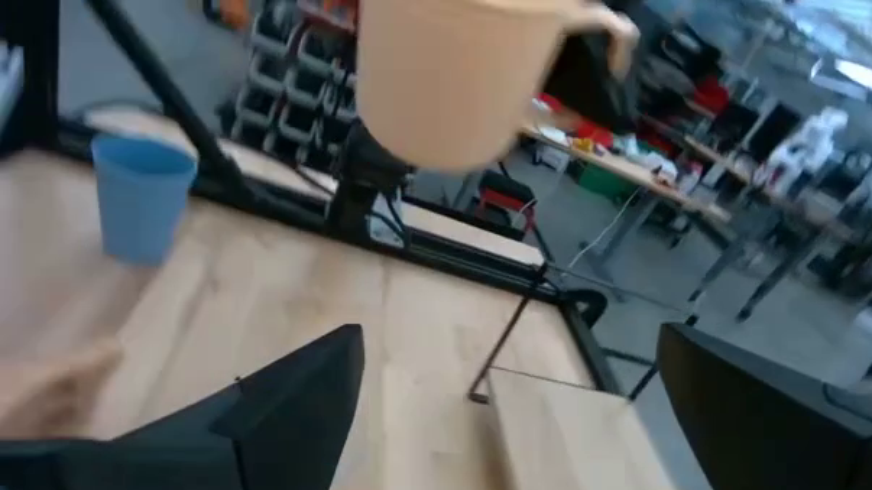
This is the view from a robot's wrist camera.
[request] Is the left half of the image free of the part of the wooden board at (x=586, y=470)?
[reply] yes
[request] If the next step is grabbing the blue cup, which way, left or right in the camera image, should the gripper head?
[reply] left
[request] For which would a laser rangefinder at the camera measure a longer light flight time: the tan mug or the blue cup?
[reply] the blue cup
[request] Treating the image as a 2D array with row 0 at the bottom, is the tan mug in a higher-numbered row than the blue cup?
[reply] yes
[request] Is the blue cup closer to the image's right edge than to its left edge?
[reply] no
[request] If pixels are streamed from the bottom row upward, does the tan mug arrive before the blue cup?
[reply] no
